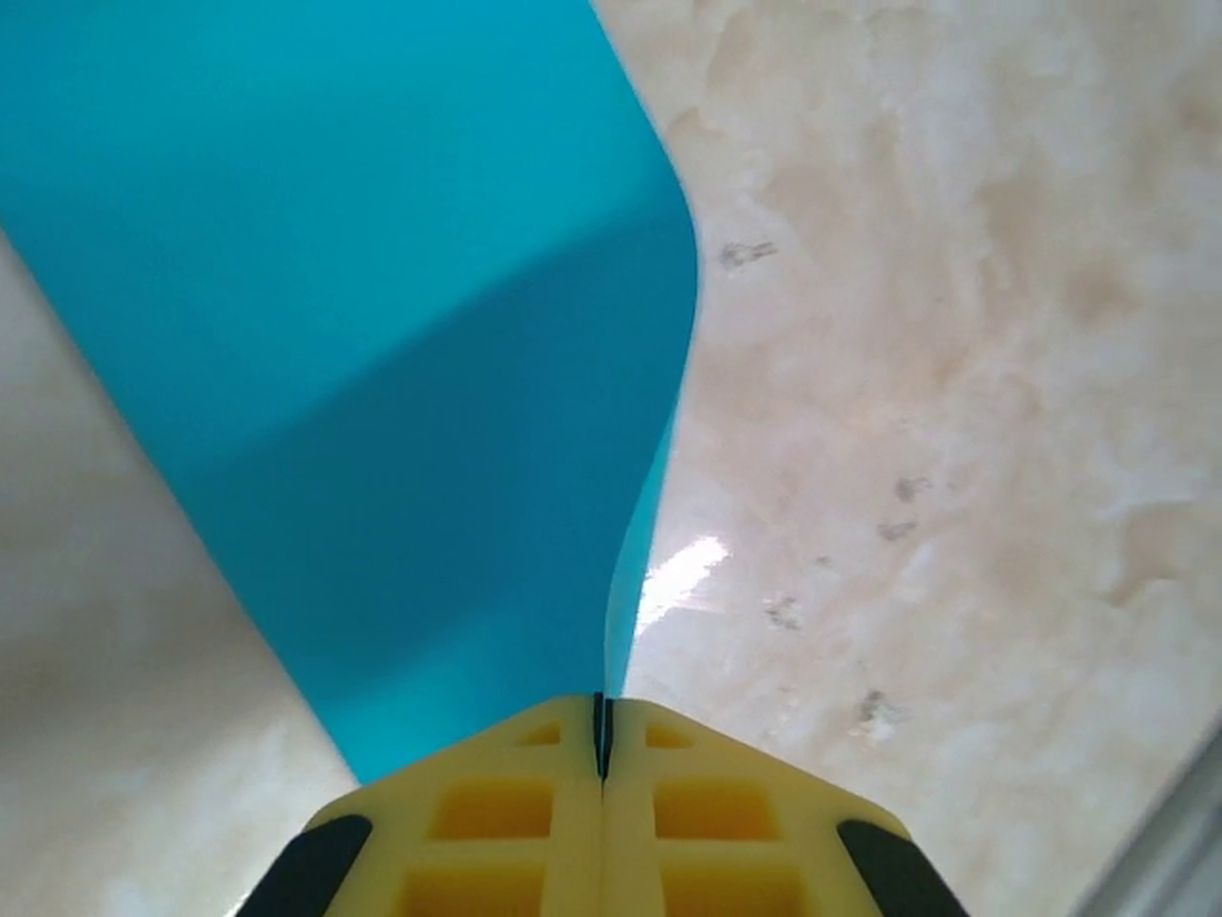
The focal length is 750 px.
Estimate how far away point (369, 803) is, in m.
0.066
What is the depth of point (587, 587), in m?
0.145
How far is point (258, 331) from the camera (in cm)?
11.9
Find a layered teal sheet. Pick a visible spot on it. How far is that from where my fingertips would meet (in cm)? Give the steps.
Where the fingertips would meet: at (604, 739), depth: about 9.4 cm
Layered teal sheet: at (363, 249), depth: about 12.5 cm
Forward = object depth - fingertip depth = 12.5 - 9.4 = 3.1 cm
Right of the fingertips: about -4.0 cm
Down from the fingertips: about -7.0 cm
Total distance = sqrt(forward^2 + right^2 + down^2) = sqrt(3.1^2 + (-4.0)^2 + (-7.0)^2) = 8.6 cm
